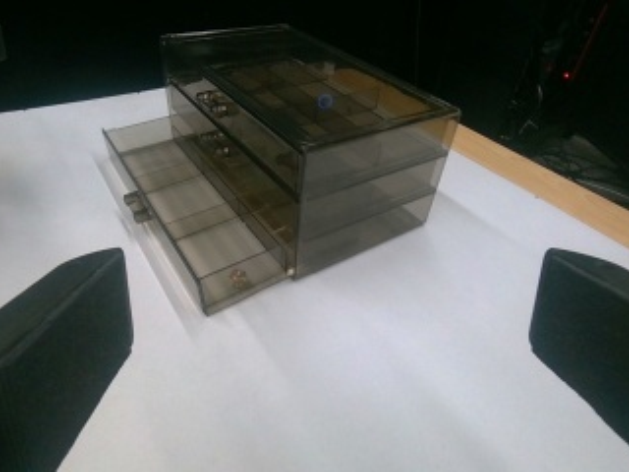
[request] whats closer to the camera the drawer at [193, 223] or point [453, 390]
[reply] Point [453, 390]
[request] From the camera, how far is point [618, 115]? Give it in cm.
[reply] 177.5 cm
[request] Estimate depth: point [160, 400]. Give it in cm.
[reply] 22.7 cm
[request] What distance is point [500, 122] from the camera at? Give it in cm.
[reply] 179.8 cm
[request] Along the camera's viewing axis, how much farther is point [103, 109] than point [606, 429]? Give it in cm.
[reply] 25.0 cm
